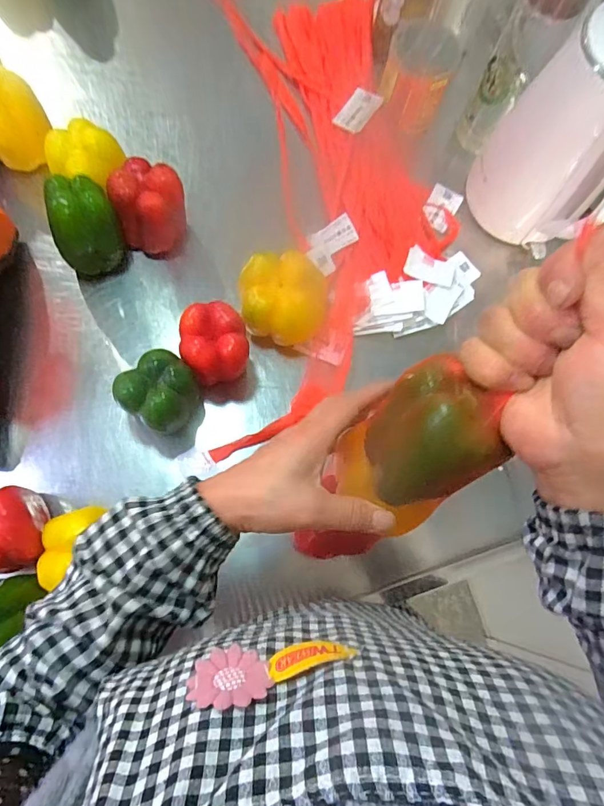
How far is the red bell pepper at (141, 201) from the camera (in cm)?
53.3
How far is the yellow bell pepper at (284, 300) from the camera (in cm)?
53.0
